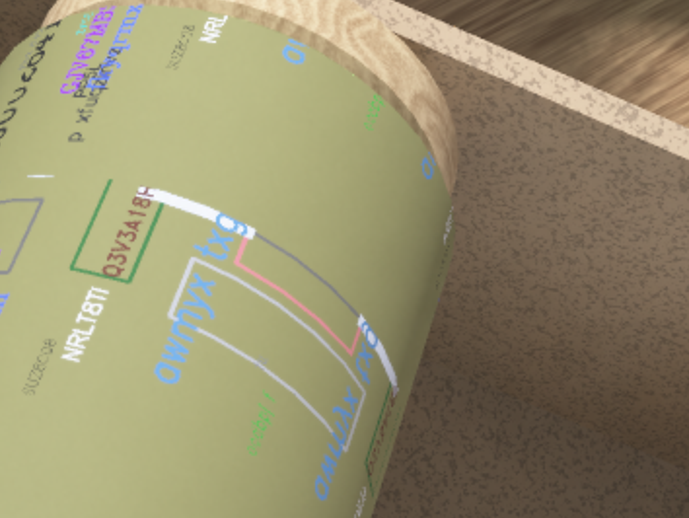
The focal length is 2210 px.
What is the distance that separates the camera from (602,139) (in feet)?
1.336

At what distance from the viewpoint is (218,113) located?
0.355m

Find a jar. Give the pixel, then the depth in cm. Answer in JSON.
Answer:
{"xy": [111, 439], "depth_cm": 31.5}

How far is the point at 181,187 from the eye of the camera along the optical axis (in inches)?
13.58

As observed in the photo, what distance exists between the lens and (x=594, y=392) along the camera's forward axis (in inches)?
19.37

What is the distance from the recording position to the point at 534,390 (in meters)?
0.501

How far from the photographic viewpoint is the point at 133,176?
1.133 ft
